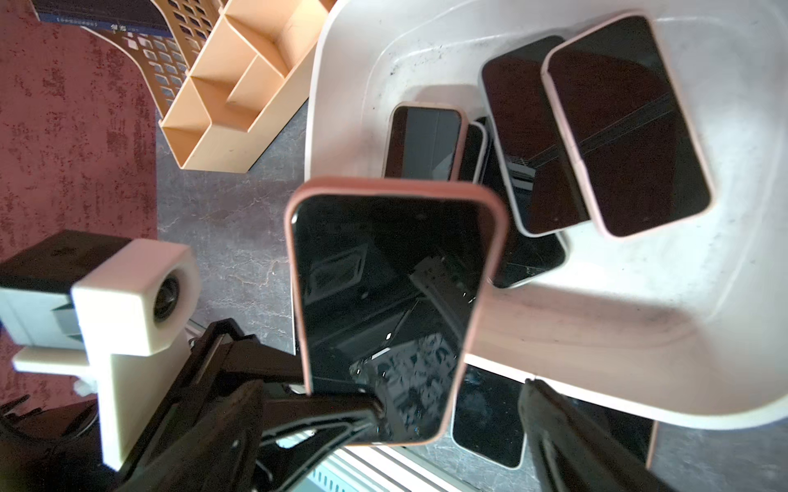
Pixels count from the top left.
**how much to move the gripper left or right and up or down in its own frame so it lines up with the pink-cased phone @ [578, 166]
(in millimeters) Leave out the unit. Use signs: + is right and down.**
151, -40

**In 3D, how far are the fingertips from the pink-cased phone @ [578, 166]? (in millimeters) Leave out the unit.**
226

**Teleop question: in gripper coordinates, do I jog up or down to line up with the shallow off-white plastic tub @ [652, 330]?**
down

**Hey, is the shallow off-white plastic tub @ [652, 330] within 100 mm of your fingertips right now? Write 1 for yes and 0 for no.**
0

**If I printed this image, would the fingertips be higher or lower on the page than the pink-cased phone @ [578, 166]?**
lower

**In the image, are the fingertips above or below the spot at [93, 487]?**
above

